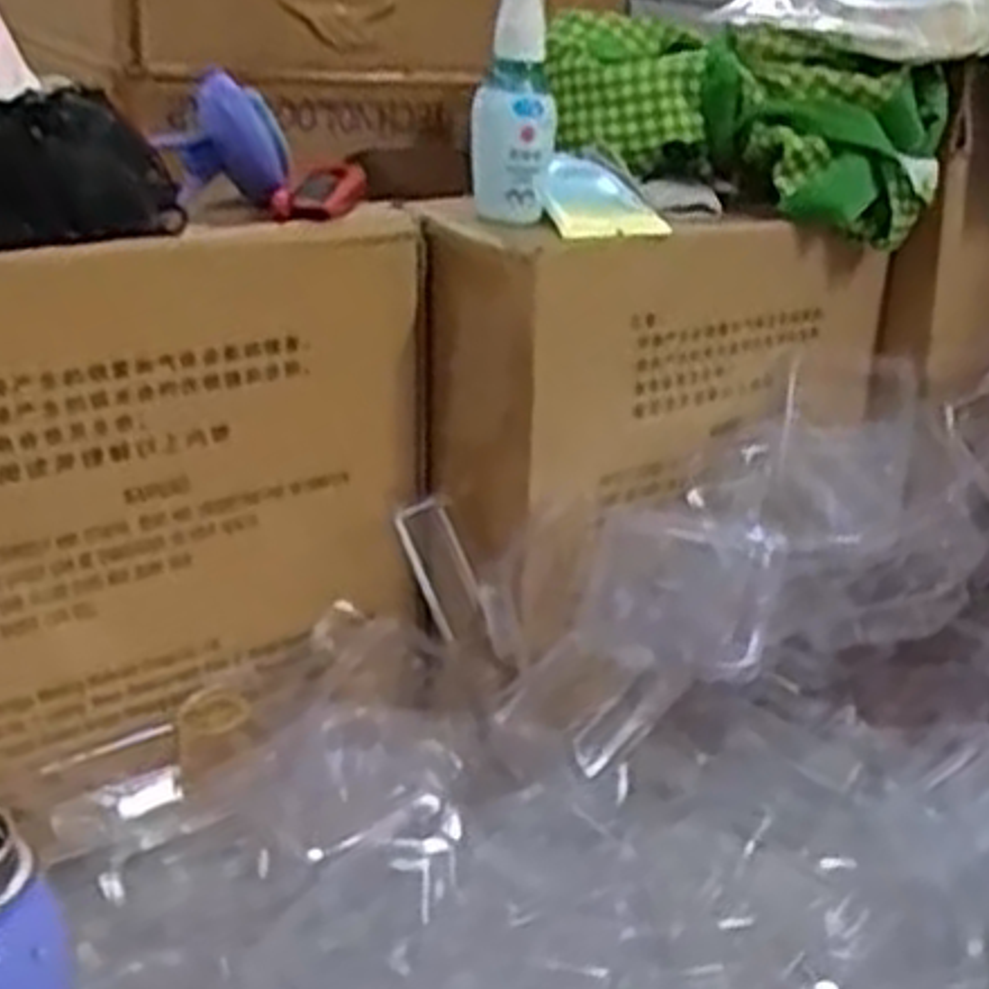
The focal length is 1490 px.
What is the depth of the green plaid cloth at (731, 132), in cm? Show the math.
Opposite edges: (547, 73), (939, 164)
Physical span ≈ 21.6 cm
Apparent span = √((939 − 547)² + (164 − 73)²) = 402 px
Depth = focal length × physical span / apparent span = 1490 × 21.6 / 402 = 80.1 cm
